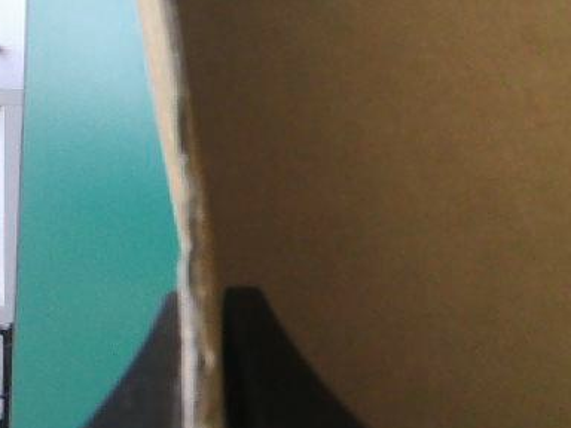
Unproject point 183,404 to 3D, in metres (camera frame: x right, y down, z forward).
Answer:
(-0.011, 0.021, 0.084)

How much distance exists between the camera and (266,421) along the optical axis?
81mm

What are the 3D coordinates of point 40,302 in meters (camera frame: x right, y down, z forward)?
(-0.174, 0.063, 0.517)

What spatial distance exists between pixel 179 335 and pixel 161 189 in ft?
1.06

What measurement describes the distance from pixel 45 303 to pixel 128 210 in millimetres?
124

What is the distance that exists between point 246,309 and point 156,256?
12.78 inches

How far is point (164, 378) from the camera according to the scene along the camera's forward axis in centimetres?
8.9

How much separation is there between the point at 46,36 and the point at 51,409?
261 millimetres

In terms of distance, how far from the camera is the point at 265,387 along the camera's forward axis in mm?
88

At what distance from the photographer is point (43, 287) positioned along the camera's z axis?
0.51 meters

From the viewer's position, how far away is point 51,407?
517 mm

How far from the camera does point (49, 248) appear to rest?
0.50 metres

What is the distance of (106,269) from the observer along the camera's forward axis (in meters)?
0.46

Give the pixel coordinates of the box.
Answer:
(437,128)

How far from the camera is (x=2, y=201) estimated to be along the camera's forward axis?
1693mm
